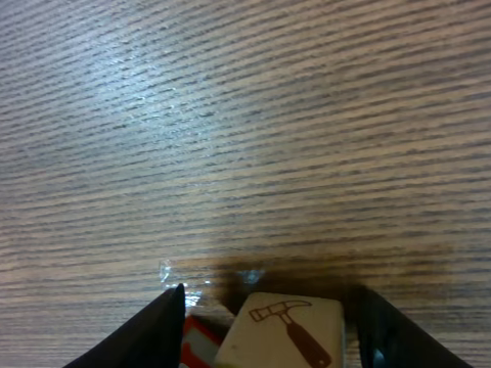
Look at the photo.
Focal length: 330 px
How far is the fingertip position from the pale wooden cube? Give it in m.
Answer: 0.011 m
